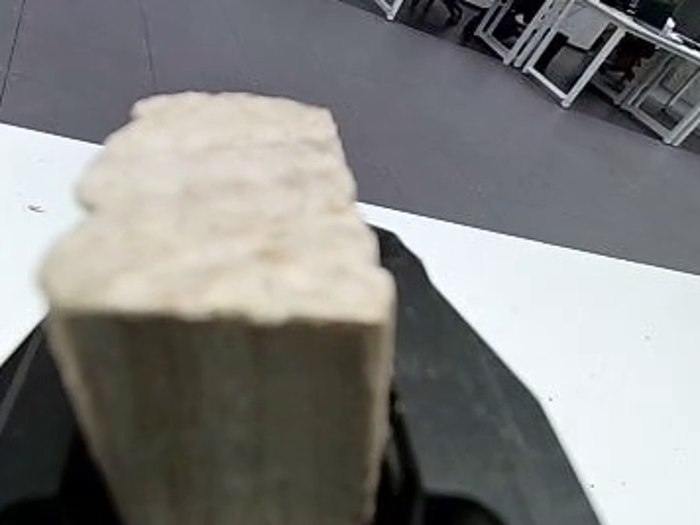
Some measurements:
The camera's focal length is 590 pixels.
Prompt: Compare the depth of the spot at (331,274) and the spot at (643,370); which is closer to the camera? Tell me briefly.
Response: The spot at (331,274) is in front.

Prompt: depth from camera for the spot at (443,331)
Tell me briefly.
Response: 2.6 in.

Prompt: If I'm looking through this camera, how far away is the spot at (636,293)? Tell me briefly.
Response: 24.2 in from the camera.

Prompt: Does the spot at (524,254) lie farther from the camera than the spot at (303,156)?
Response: Yes

